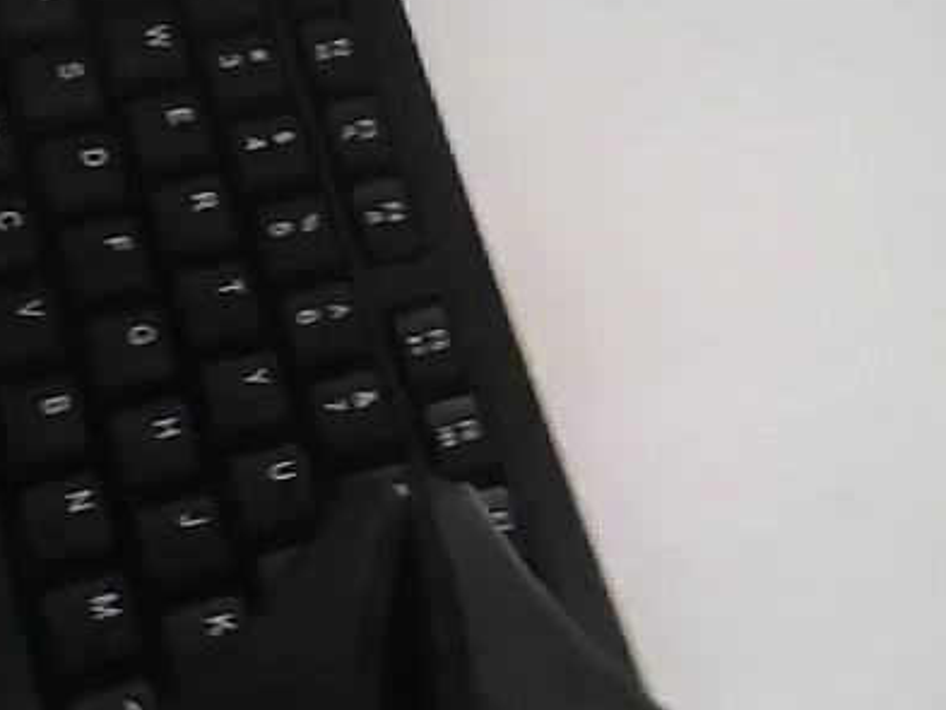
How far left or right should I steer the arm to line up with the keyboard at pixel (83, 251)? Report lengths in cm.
6.1 centimeters left

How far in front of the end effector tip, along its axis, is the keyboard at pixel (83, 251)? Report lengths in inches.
about 4.8 inches

